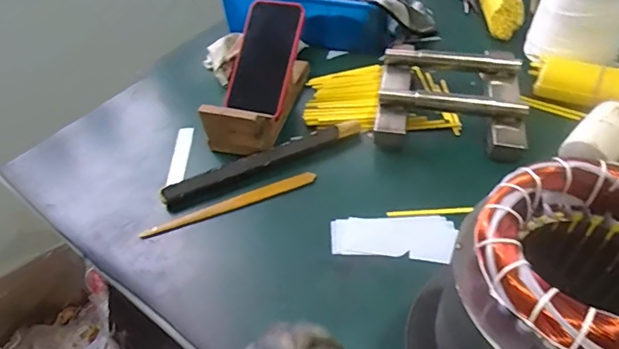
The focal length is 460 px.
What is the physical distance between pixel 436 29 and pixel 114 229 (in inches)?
22.99

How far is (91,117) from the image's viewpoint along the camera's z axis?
67.8 cm

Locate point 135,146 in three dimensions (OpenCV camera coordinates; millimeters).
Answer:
(-237, -38, 622)

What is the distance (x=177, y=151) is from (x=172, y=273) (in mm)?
194

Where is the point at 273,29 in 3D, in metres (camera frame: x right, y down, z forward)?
(-0.049, -0.196, 0.629)

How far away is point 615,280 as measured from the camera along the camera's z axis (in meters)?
0.323

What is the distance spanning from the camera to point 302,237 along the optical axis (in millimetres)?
498

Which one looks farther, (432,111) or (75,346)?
(75,346)

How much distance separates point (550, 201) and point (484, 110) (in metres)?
0.269

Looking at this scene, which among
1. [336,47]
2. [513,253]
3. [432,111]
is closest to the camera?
[513,253]

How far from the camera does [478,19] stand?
79.7 centimetres

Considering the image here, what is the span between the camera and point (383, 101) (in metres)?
0.584

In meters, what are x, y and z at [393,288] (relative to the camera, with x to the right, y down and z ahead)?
(0.082, 0.111, 0.446)

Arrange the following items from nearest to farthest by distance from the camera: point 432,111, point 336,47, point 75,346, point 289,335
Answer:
point 289,335 < point 432,111 < point 336,47 < point 75,346

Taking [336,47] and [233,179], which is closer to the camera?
[233,179]

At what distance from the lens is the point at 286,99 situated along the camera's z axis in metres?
0.636

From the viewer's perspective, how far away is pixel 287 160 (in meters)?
0.573

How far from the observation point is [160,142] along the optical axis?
62.7 centimetres

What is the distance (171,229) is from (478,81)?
1.509 feet

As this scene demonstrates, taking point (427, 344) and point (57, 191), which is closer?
point (427, 344)

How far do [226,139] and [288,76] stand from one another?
12.1 cm

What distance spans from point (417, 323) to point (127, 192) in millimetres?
378

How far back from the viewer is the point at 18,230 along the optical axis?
1.122 m
